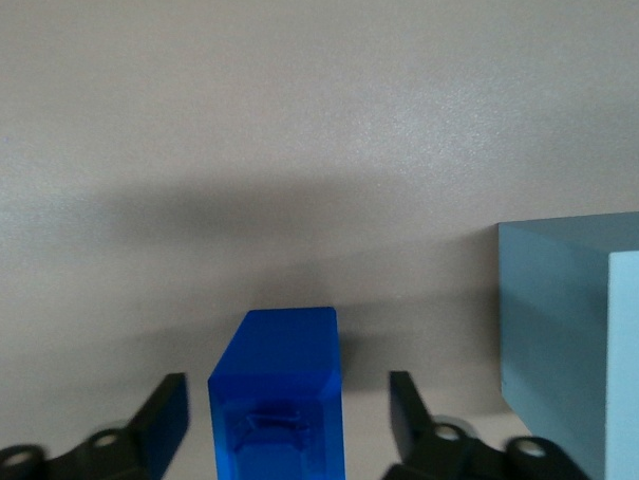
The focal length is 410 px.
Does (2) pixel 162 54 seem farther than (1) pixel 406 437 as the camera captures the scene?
Yes

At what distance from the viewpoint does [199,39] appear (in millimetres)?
188

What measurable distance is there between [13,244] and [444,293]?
0.717ft

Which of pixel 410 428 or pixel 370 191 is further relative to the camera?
pixel 370 191

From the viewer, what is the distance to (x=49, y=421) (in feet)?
0.710

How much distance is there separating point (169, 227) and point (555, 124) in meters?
0.192

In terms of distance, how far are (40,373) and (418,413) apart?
0.203 m

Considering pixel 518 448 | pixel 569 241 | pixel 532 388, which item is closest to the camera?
pixel 518 448

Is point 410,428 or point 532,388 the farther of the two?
point 532,388

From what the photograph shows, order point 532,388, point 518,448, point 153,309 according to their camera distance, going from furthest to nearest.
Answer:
point 153,309 > point 532,388 > point 518,448

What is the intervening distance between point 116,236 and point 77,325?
0.171 feet

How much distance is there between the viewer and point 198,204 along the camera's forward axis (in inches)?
7.83

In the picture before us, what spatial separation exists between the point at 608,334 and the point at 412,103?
0.403 ft

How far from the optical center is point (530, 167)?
0.193 m

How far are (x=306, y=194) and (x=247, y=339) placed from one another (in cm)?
7.4

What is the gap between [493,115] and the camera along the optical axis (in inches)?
7.50

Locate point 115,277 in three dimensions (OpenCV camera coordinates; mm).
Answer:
(-103, 19, 205)

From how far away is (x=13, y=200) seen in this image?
20.0 centimetres

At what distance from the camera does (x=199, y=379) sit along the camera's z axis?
0.693 ft

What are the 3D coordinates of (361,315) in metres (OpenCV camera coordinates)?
(0.021, 0.038, 0.205)

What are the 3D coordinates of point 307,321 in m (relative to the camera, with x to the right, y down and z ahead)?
(-0.005, 0.037, 0.184)

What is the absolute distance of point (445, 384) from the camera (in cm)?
20.9

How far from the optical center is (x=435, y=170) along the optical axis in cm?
19.4
